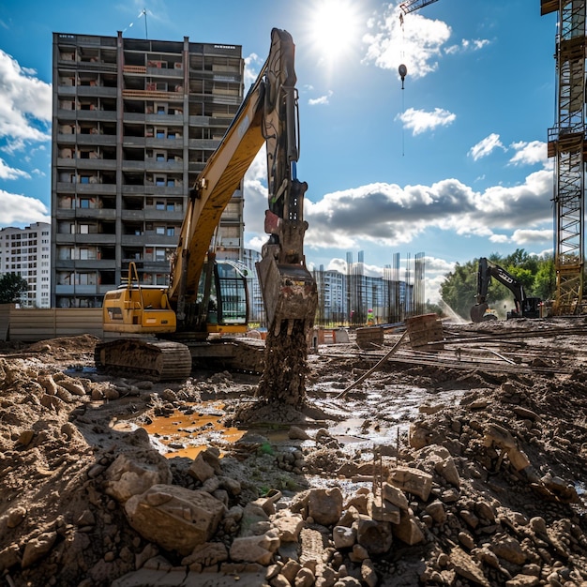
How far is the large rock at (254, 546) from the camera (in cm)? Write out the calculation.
Edge pixels: (229, 555), (280, 544)
Actual span ≈ 30.5 cm
Apparent span = sqrt((280 - 229)^2 + (555 - 544)^2) = 52 px
Focal length ≈ 450 px
Depth = focal length * actual span / apparent span = 450 * 30.5 / 52 = 263.9 cm
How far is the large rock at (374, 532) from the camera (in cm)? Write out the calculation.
Edge pixels: (370, 517), (370, 554)
Actual span ≈ 22.8 cm
Apparent span = 554 - 517 = 37 px
Depth = focal length * actual span / apparent span = 450 * 22.8 / 37 = 277.3 cm
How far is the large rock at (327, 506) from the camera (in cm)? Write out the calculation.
Edge pixels: (325, 488), (325, 526)
Actual span ≈ 25.5 cm
Apparent span = 526 - 488 = 38 px
Depth = focal length * actual span / apparent span = 450 * 25.5 / 38 = 302.0 cm
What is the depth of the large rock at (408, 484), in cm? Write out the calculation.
Edge pixels: (390, 469), (431, 491)
Actual span ≈ 32.1 cm
Apparent span = sqrt((431 - 390)^2 + (491 - 469)^2) = 47 px
Depth = focal length * actual span / apparent span = 450 * 32.1 / 47 = 307.3 cm
